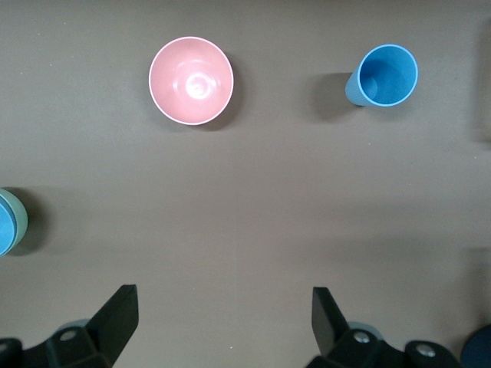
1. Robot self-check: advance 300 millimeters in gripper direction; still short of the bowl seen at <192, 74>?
yes
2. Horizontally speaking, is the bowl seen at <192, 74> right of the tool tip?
no
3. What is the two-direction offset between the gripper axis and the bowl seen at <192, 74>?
left: 80 millimeters and up: 207 millimeters
